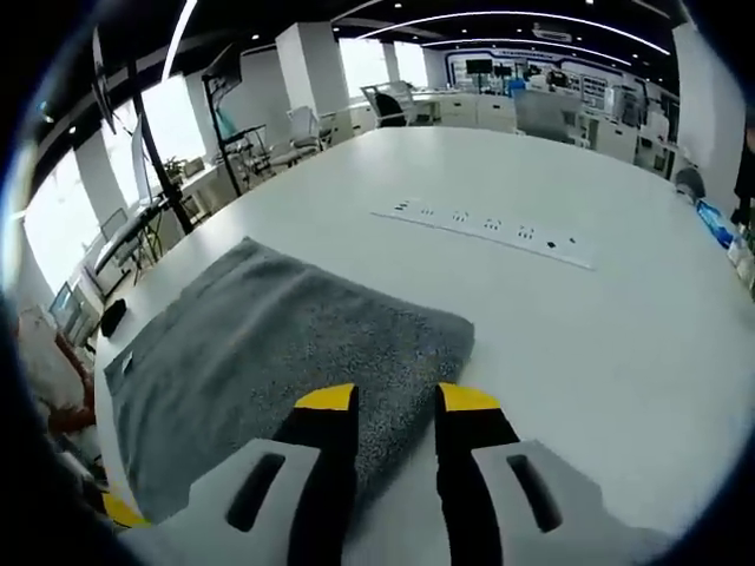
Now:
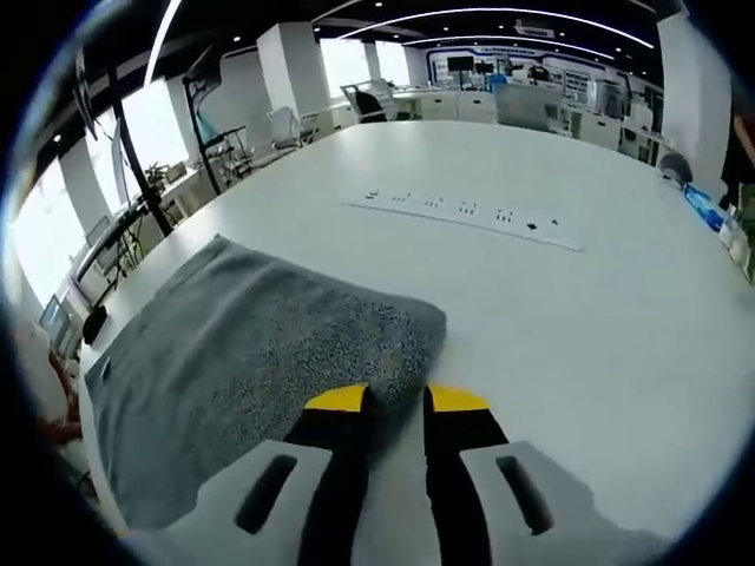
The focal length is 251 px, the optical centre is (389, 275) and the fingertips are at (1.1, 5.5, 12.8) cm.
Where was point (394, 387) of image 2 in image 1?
[429, 389]
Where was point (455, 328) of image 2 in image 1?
[483, 338]
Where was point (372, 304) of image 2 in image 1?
[408, 315]
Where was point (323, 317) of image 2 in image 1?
[361, 326]
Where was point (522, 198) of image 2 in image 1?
[540, 213]
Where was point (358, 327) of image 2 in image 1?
[394, 335]
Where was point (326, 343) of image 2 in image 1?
[365, 349]
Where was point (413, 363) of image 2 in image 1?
[446, 369]
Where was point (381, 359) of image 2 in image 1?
[417, 364]
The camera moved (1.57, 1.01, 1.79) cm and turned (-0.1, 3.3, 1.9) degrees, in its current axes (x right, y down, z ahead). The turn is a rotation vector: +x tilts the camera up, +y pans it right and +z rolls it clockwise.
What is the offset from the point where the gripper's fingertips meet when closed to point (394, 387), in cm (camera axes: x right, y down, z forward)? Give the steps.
In image 1: (429, 389)
Lens distortion: too large to triangulate
Depth by eye ~ 12.4 cm
Right of the camera ~ 0.2 cm
Down from the camera ~ 6.0 cm
From the fingertips = (right, down, depth) - fingertips = (0.2, 6.0, 12.4) - (1.1, 5.5, 12.8) = (-0.9, 0.5, -0.4) cm
Between the fingers? yes
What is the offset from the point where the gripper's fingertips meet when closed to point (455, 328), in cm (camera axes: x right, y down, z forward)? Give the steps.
In image 1: (483, 338)
Lens distortion: too large to triangulate
Depth by eye ~ 15.7 cm
Right of the camera ~ 4.3 cm
Down from the camera ~ 3.4 cm
From the fingertips = (right, down, depth) - fingertips = (4.3, 3.4, 15.7) - (1.1, 5.5, 12.8) = (3.2, -2.1, 2.9) cm
Between the fingers? no
